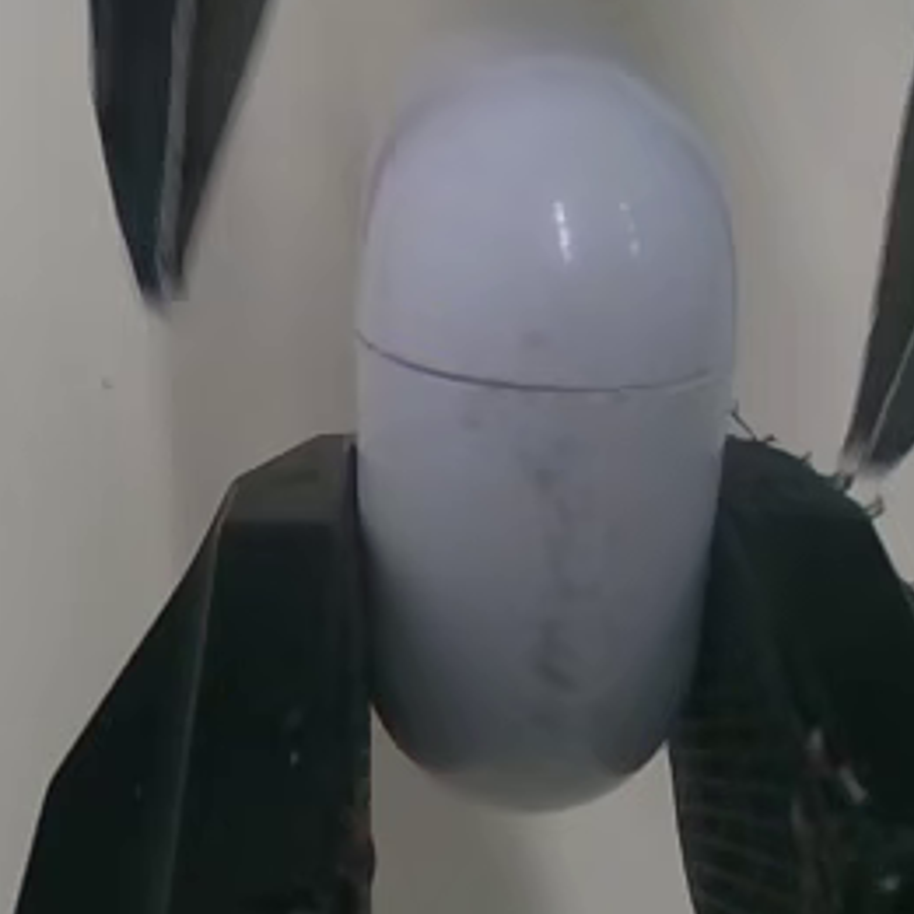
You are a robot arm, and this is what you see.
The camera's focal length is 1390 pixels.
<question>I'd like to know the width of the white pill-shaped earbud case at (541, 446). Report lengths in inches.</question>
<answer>0.8 inches</answer>
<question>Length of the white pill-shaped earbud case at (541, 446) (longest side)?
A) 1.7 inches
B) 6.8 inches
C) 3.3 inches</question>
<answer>A) 1.7 inches</answer>
